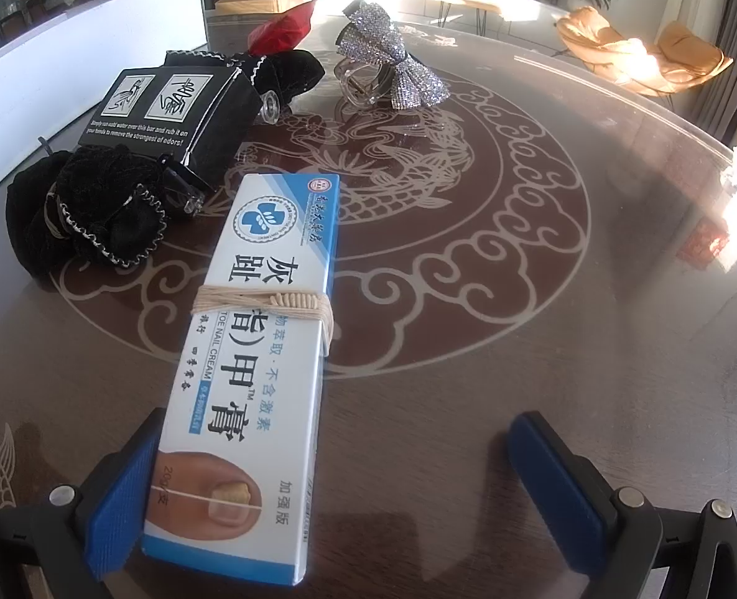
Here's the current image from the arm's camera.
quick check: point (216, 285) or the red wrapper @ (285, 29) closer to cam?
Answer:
Point (216, 285)
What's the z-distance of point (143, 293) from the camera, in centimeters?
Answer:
14.0cm
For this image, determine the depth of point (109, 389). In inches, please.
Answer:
4.5in
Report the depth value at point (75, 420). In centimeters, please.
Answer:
10.5cm
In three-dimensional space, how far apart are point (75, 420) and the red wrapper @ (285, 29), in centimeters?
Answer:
23.4cm
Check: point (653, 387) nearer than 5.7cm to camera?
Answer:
No
